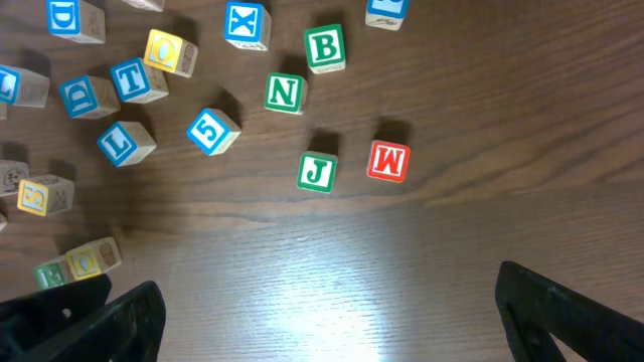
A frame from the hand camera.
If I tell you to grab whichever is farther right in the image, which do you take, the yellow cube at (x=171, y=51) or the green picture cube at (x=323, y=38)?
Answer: The green picture cube
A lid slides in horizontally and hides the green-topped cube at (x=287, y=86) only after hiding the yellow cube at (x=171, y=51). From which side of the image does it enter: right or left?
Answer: Left
